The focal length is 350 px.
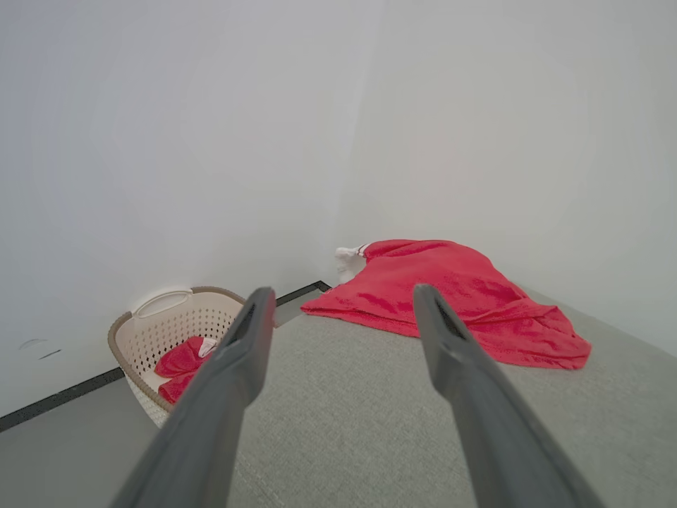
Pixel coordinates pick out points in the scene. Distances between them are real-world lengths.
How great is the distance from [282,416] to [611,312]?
65.3 centimetres

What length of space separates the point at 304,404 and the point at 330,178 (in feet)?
2.386

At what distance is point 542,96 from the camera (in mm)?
624

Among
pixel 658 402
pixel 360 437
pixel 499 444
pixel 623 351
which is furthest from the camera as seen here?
pixel 623 351

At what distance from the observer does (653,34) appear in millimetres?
507

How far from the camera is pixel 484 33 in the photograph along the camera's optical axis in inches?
26.26

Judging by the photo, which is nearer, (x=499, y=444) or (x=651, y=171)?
(x=499, y=444)

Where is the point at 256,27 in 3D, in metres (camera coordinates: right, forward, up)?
(-0.141, 0.608, 0.391)

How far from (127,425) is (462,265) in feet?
1.944

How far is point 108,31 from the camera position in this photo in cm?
45.4

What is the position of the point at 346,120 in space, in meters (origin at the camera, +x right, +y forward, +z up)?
(0.021, 0.889, 0.338)

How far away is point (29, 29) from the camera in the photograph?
39.4cm

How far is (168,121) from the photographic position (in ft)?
1.833

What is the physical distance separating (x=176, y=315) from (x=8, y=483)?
0.344 m

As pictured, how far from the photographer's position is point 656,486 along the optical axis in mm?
242

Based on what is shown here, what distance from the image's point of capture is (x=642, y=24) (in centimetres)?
51.1

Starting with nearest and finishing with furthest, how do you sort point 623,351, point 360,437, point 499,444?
point 499,444 < point 360,437 < point 623,351

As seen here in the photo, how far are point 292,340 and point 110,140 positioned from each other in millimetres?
407

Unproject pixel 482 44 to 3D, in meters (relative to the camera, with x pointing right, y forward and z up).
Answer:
(0.280, 0.672, 0.409)

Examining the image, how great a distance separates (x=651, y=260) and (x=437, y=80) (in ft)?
1.752

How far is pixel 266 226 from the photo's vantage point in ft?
2.691

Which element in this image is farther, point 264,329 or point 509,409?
point 264,329

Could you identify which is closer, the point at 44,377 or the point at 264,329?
the point at 264,329
